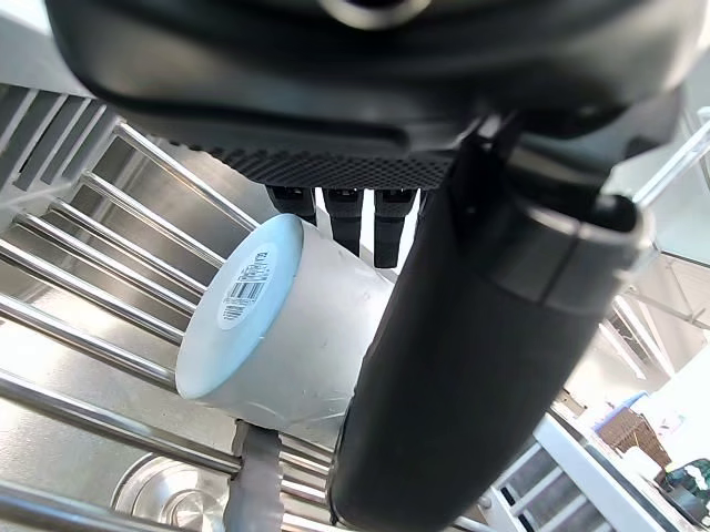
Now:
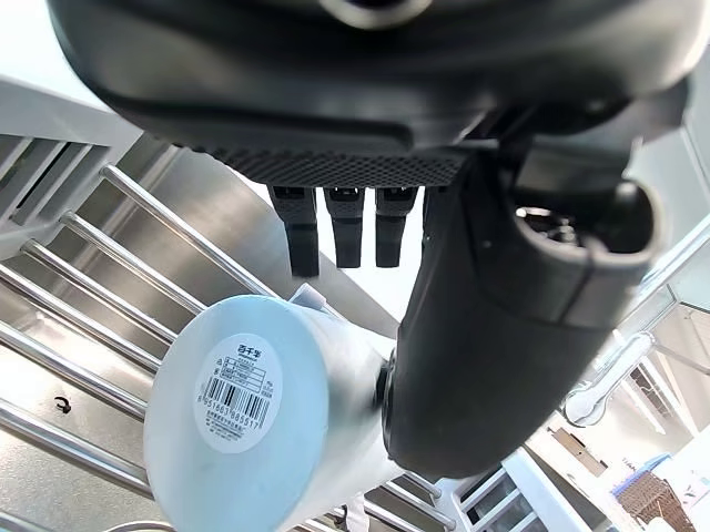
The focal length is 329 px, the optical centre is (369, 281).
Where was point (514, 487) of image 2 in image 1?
hidden
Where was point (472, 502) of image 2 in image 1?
hidden
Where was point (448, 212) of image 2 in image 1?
on the gripper
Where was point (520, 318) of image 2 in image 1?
on the gripper
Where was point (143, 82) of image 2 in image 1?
on the gripper
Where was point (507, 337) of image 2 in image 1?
on the gripper
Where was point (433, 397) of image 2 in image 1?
on the gripper
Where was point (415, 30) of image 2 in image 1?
on the gripper
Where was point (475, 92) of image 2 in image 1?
on the gripper
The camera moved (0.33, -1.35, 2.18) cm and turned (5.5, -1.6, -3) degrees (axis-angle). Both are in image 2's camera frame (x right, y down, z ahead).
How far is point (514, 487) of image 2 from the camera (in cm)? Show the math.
In image 1: hidden, so can't triangulate
Estimated depth ≈ 25.8 cm
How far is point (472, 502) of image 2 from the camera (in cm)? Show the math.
In image 1: hidden, so can't triangulate
Estimated depth ≈ 26.8 cm
